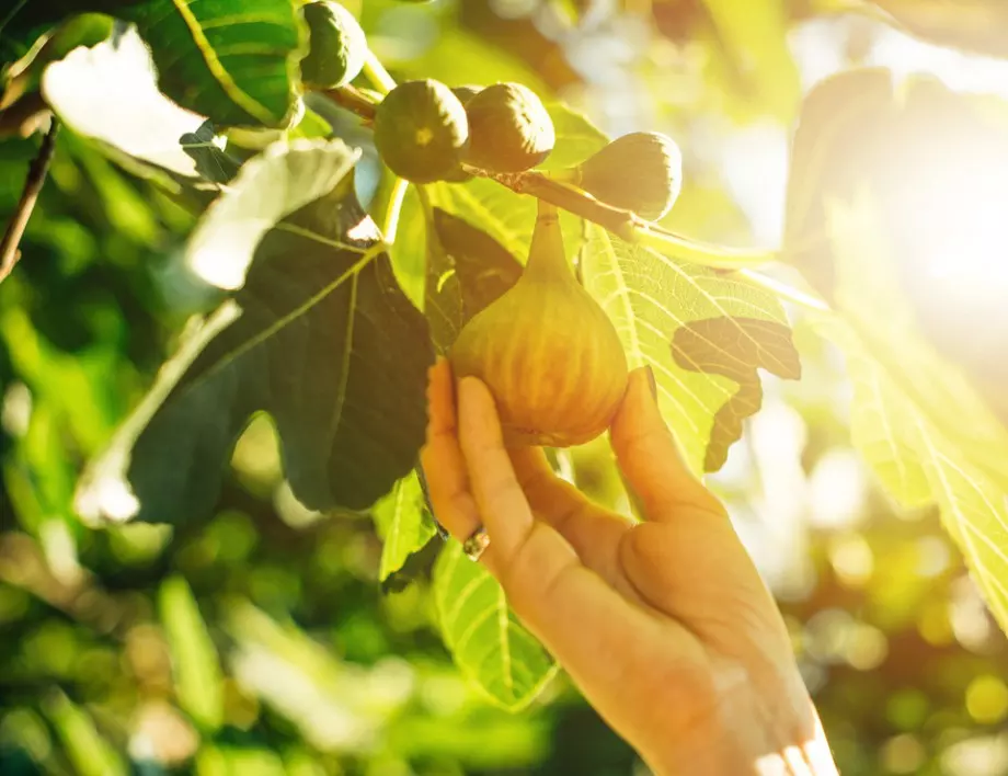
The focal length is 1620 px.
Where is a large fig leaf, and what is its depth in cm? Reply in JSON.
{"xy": [287, 372], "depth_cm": 51.0}
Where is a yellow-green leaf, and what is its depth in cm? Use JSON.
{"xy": [487, 632], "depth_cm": 72.7}
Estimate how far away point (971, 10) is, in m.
0.510
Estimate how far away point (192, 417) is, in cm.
48.6
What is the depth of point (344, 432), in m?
0.517
